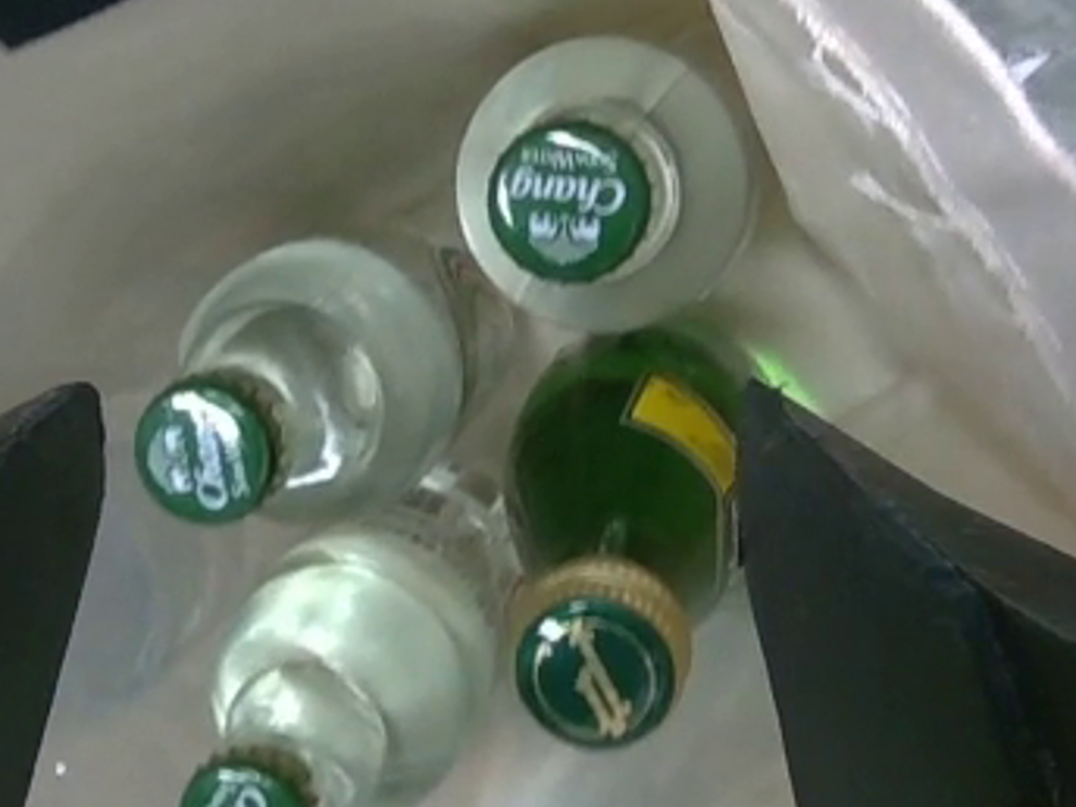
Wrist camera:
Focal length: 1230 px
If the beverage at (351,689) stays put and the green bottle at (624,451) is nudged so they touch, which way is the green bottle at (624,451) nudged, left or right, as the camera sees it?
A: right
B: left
B

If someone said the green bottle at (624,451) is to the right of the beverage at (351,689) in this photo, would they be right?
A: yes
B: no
A

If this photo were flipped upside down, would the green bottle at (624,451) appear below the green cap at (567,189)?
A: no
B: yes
A

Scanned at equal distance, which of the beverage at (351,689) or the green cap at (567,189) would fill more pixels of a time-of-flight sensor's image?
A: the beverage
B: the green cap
A

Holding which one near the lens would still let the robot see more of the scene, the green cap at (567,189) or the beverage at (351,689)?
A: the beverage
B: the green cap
B

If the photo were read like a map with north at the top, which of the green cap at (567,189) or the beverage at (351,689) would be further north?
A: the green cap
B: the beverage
A

